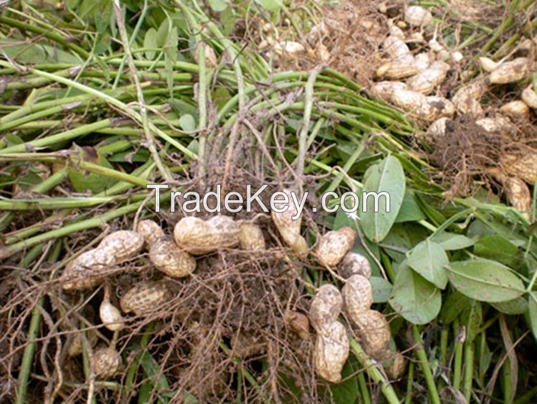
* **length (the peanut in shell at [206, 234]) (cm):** 3.4
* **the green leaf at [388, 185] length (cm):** 5.3
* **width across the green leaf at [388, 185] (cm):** 2.5
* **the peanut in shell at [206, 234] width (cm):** 1.7
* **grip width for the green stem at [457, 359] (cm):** 0.4
